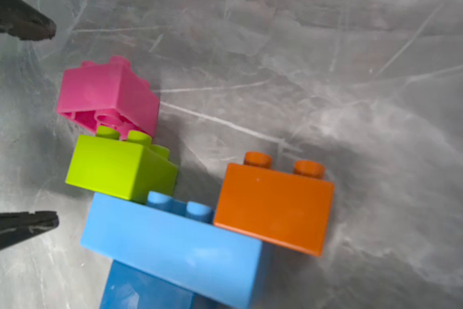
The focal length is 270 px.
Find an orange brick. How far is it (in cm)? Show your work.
Pixel: (272, 205)
Edges: (222, 184), (329, 212)
Size in the image = sqrt((329 - 222)**2 + (212 - 184)**2) = 111 px
Physical size ~ 2.8 cm
Distance from the camera = focal length * physical size / size in the image = 270 * 2.8 / 111 = 6.8 cm
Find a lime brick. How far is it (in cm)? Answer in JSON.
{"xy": [127, 168], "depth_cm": 9.0}
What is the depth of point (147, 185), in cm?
9.7
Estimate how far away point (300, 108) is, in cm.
10.9
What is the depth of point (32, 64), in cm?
17.4
